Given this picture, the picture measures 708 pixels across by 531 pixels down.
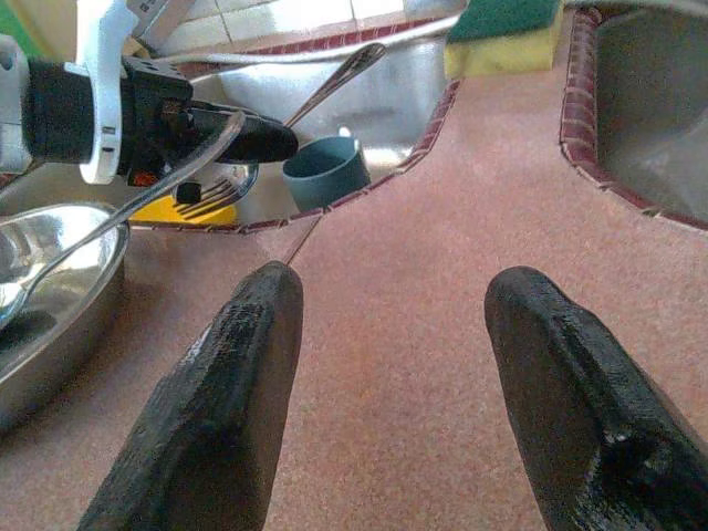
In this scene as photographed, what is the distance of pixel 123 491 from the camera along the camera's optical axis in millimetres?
53

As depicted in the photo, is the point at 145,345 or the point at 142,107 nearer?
the point at 145,345

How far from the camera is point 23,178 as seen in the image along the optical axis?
0.427 metres

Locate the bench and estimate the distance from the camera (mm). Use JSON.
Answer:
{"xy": [420, 288], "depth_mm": 161}

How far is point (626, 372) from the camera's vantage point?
63mm

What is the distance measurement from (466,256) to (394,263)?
2.8 centimetres

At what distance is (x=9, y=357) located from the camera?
0.635 feet

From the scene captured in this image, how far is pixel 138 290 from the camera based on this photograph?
0.206 meters

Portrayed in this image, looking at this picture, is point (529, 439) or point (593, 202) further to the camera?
point (593, 202)

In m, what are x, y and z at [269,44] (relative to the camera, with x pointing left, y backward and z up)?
(0.104, -0.547, 0.265)

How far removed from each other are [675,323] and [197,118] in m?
0.220

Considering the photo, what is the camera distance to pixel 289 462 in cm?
12.5

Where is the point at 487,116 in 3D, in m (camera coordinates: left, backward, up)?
(-0.075, -0.248, 0.080)

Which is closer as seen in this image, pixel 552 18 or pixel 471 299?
pixel 471 299

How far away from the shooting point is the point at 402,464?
0.116 metres

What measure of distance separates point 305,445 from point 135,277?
5.34 inches

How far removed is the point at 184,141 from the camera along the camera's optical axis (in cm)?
22.8

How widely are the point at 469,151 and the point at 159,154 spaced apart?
0.512 ft

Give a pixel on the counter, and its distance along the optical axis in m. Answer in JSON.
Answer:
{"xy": [444, 222], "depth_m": 0.185}
